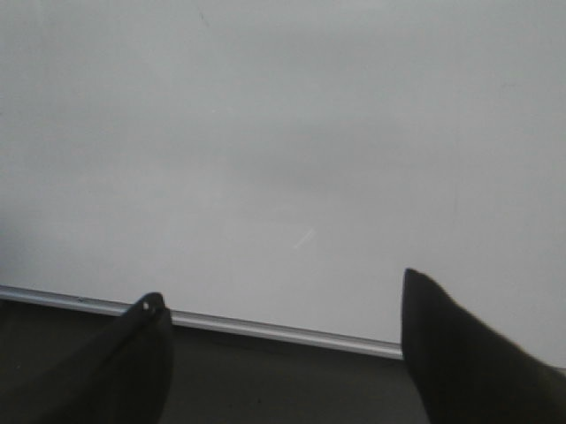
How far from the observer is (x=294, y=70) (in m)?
0.329

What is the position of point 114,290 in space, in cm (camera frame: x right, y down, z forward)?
(-17.3, 9.2, 45.8)

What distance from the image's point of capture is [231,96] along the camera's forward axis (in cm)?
34.6

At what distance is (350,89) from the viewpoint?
32.9 centimetres

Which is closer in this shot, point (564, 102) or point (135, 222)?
point (564, 102)

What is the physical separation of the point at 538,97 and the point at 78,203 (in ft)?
1.293

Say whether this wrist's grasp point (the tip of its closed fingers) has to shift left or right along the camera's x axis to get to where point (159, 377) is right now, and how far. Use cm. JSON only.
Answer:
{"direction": "left", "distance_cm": 3.2}

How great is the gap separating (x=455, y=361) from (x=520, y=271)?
0.327 metres

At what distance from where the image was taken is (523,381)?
7.0 cm

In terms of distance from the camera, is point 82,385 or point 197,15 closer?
point 82,385

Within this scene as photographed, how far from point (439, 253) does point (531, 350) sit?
132mm

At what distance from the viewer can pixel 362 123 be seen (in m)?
0.337

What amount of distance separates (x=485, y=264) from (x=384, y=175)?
0.117 meters

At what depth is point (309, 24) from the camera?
1.034 feet

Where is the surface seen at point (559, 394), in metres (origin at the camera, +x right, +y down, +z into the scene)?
(0.042, 0.029, 0.066)

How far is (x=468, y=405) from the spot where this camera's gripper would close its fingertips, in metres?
0.048

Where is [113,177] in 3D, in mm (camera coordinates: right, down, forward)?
(-151, -22, 397)

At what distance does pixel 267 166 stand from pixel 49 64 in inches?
7.79

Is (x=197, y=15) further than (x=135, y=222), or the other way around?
(x=135, y=222)

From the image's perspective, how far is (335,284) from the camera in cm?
40.5

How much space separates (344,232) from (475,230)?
105 mm

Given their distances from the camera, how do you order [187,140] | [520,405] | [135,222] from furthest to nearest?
[135,222]
[187,140]
[520,405]

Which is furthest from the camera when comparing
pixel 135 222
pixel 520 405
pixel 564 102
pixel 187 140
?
pixel 135 222

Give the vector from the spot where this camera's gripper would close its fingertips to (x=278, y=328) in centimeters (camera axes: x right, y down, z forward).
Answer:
(-0.5, 9.8, 33.0)

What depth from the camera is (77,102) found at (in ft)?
1.219

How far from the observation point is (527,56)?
0.985ft

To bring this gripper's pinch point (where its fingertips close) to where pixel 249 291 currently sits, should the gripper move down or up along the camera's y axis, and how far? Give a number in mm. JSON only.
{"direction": "down", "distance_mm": 56}
